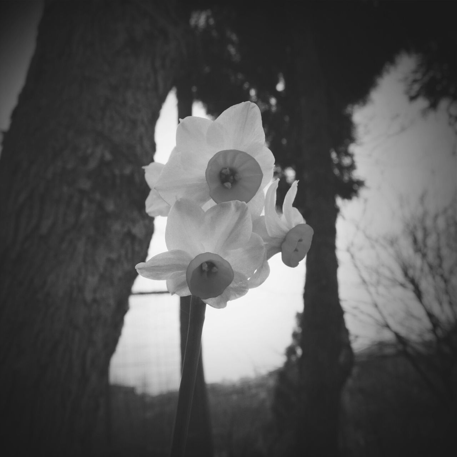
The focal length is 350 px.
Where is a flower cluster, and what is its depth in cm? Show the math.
Location: (221, 209)
Endpoints: (220, 306), (225, 110)
Span in the image = √((225 - 220)² + (306 - 110)²) = 196 px
Physical span ≈ 5.6 cm
Distance = focal length × physical span / span in the image = 350 × 5.6 / 196 = 10.0 cm
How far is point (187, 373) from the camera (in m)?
0.092
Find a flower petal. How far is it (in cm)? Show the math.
Location: (182, 182)
Endpoints: (161, 171), (210, 197)
Span in the image = √((210 - 161)² + (197 - 171)²) = 55 px
Physical span ≈ 1.7 cm
Distance = focal length × physical span / span in the image = 350 × 1.7 / 55 = 10.8 cm
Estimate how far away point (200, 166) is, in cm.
10.8
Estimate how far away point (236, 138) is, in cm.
10.7
